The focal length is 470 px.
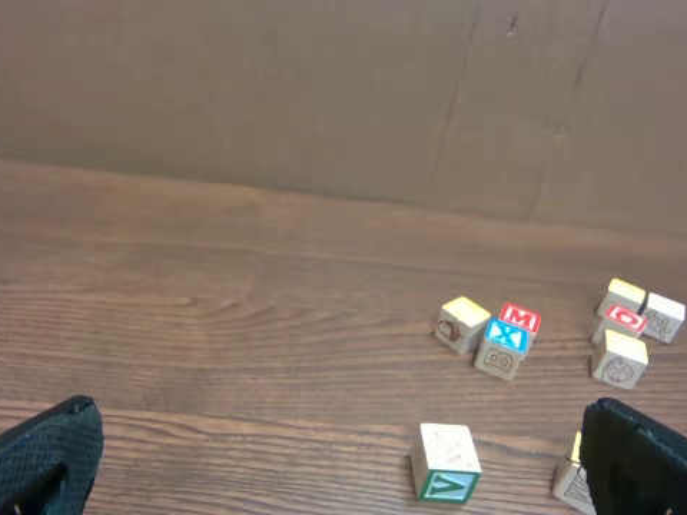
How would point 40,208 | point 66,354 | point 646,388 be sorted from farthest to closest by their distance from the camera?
point 40,208 → point 646,388 → point 66,354

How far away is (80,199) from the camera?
0.507 meters

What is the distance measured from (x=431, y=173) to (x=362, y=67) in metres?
0.161

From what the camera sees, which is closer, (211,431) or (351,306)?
(211,431)

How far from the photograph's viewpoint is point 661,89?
22.47 inches

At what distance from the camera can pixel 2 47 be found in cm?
53.9

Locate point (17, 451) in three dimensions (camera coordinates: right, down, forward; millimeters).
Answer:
(-49, 29, 68)

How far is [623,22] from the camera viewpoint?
1.745ft

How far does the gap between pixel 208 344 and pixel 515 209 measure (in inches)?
18.52

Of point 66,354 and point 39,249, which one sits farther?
point 39,249

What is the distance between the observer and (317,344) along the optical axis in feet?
1.183

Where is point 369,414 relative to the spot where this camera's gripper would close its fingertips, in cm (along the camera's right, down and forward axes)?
(2.0, 7.0, 21.4)

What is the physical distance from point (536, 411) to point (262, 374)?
0.646 feet

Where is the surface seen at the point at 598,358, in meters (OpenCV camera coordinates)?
(0.203, 0.080, 0.370)

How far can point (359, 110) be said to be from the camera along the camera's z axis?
0.573 metres

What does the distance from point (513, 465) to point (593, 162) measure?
469mm

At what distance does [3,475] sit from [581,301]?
504mm

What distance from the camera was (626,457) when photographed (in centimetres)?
7.6

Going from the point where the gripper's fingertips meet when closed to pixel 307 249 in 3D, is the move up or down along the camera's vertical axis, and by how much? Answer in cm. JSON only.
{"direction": "up", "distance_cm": 4.2}

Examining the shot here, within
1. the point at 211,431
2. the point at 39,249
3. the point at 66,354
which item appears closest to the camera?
the point at 211,431

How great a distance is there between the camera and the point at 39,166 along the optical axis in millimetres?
564

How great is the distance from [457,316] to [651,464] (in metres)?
0.300

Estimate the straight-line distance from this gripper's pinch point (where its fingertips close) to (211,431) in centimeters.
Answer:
21.2

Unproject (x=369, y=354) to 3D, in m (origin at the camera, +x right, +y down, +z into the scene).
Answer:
(0.020, 0.075, 0.360)

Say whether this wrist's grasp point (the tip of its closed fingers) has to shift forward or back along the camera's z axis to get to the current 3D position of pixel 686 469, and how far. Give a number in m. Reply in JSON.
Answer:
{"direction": "back", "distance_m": 0.030}

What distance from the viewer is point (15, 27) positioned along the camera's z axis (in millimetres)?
528

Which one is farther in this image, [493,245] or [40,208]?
[493,245]
